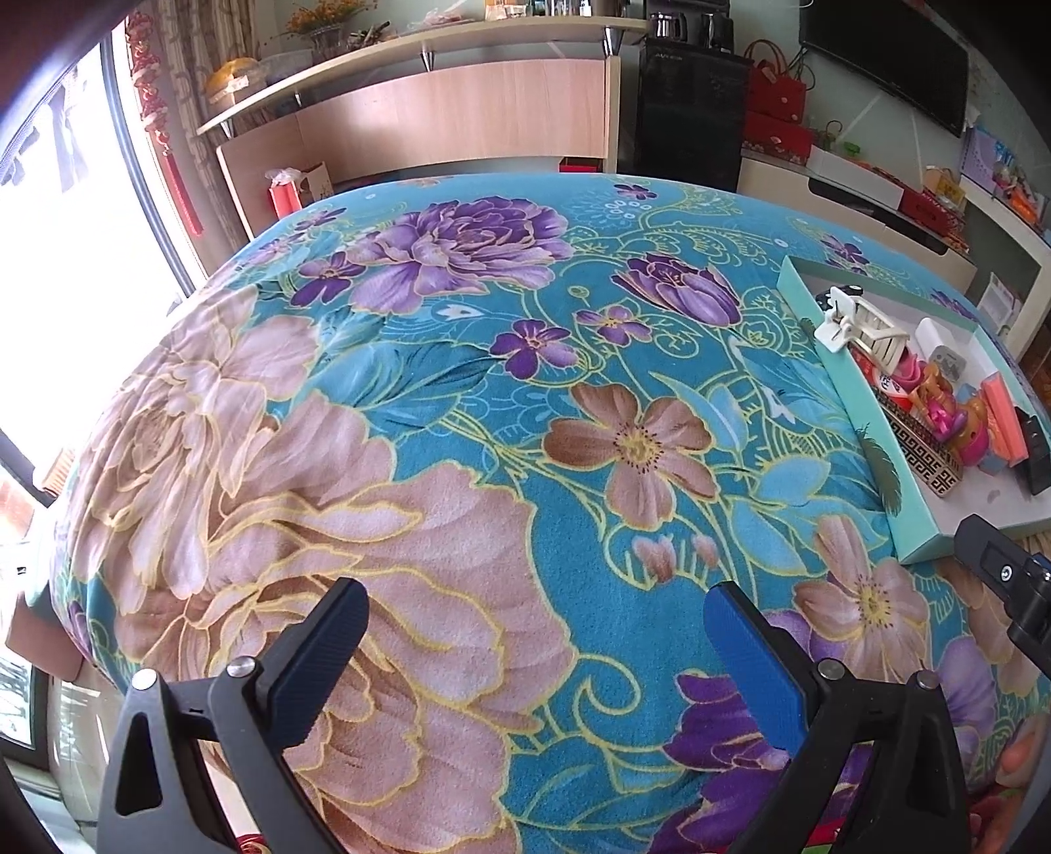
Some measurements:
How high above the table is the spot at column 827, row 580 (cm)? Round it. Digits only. 0
